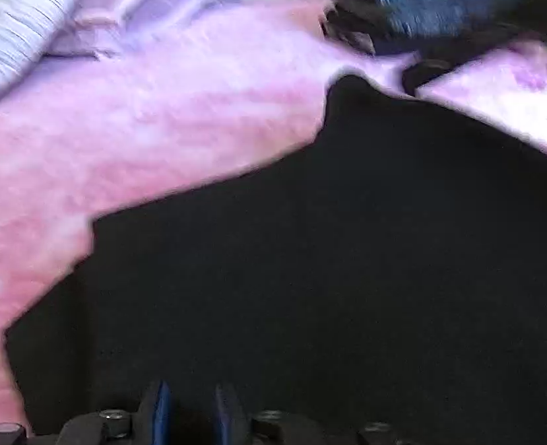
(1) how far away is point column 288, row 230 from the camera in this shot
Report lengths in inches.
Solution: About 9.2 inches
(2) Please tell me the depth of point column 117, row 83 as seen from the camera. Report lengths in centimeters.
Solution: About 74.0 centimeters
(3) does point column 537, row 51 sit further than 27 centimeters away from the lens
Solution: Yes
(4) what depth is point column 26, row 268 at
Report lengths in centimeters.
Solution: About 33.1 centimeters
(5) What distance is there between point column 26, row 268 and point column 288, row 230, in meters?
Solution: About 0.219 meters
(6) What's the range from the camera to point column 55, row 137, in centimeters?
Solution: About 56.5 centimeters
